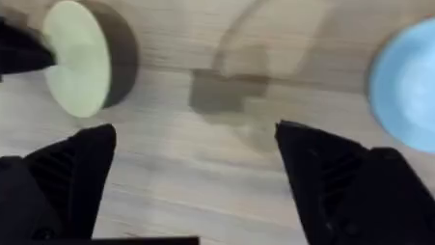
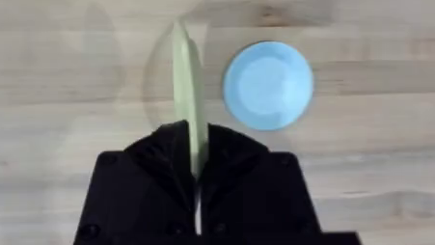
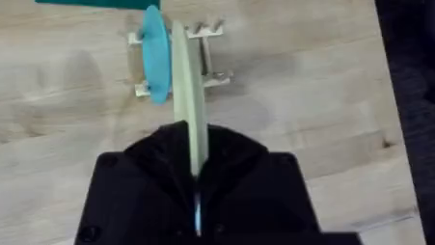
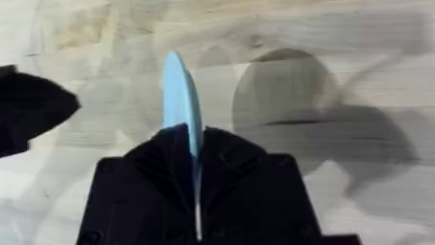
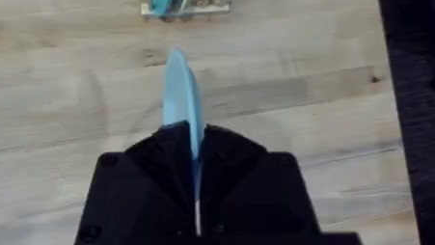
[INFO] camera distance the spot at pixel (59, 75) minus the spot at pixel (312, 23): -7.4 cm
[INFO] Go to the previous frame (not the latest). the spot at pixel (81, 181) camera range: 47.4 cm
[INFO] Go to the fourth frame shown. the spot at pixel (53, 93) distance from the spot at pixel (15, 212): 34.9 cm
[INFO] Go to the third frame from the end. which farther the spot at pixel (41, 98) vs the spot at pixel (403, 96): The spot at pixel (403, 96)
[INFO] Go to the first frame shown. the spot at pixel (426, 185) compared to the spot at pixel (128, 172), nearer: The spot at pixel (426, 185)
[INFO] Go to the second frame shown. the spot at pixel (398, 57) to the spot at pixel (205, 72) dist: 25.7 cm
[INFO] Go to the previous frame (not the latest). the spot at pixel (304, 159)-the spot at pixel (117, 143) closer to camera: The spot at pixel (304, 159)
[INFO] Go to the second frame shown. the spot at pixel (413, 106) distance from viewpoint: 49.8 cm
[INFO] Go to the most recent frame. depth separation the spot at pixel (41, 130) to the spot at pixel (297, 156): 7.4 cm
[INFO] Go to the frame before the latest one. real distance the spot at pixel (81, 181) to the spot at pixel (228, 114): 24.5 cm
